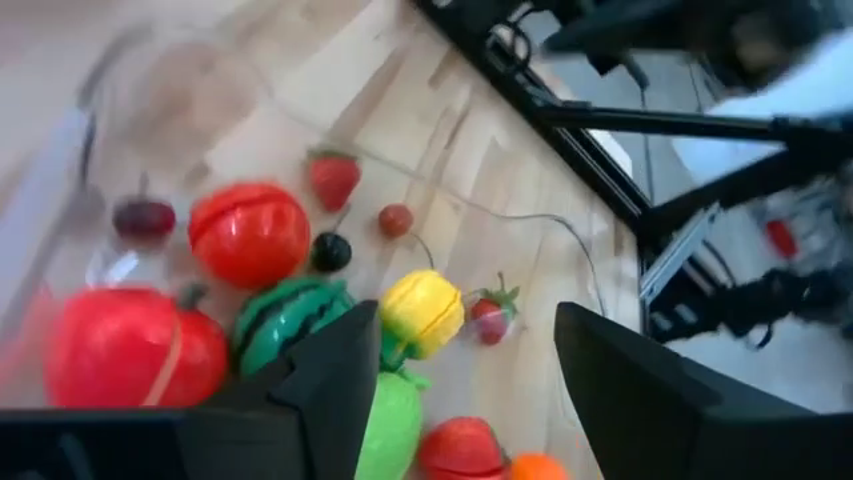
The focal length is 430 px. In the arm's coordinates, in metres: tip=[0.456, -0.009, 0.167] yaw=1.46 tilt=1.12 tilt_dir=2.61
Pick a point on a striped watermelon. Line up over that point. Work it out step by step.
Striped watermelon: pixel (288, 327)
Where the gripper would land: (246, 426)
Error right in the picture ≈ -0.011 m (as if seen from straight overhead; perspective puts the point's pixel right of the landing spot)
Error up in the picture ≈ 0.028 m
Picture right, in the arm's axes = (cos(yaw), sin(yaw)) = (cos(1.46), sin(1.46)) = (0.111, 0.994)
Picture up, in the arm's axes = (-sin(yaw), cos(yaw)) = (-0.994, 0.111)
Move = error right × picture right + error up × picture up = -0.011 × (0.111, 0.994) + 0.028 × (-0.994, 0.111) = (-0.029, -0.008) m
Target = tip + move = (0.456, -0.009) + (-0.029, -0.008) = (0.427, -0.017) m
Distance to move = √((-0.029)² + (-0.008)²) = 0.030 m
Lined up before moving (within 0.02 m)? 0.030 ≥ 0.02, so no
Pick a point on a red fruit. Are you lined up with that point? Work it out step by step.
Red fruit: pixel (120, 350)
Where the gripper would land: (246, 426)
Error right in the picture ≈ -0.065 m
Error up in the picture ≈ 0.006 m
Picture right, in the arm's axes = (cos(yaw), sin(yaw)) = (cos(1.46), sin(1.46)) = (0.111, 0.994)
Picture up, in the arm's axes = (-sin(yaw), cos(yaw)) = (-0.994, 0.111)
Move = error right × picture right + error up × picture up = -0.065 × (0.111, 0.994) + 0.006 × (-0.994, 0.111) = (-0.013, -0.064) m
Target = tip + move = (0.456, -0.009) + (-0.013, -0.064) = (0.443, -0.073) m
Distance to move = √((-0.013)² + (-0.064)²) = 0.065 m
Lined up (within 0.02 m)? 0.065 ≥ 0.02, so no
